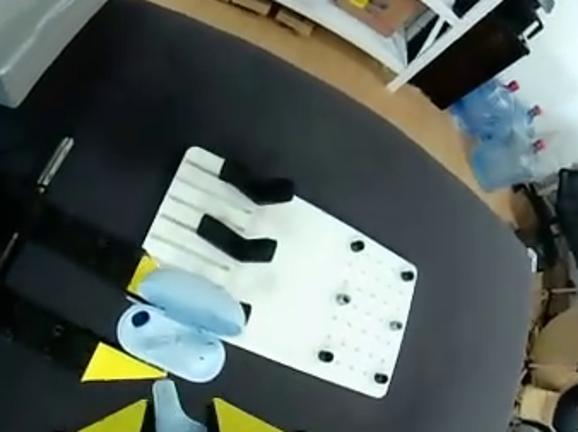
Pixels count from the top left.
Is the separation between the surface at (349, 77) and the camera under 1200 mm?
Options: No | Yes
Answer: No
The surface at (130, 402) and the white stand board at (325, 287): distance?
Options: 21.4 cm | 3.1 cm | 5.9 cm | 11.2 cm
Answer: 21.4 cm
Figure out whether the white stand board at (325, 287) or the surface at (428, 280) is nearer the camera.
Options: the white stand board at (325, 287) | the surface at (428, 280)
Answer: the white stand board at (325, 287)
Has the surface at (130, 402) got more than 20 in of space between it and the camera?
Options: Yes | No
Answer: No
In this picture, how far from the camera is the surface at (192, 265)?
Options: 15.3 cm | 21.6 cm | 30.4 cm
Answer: 30.4 cm
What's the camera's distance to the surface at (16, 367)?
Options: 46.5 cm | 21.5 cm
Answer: 21.5 cm
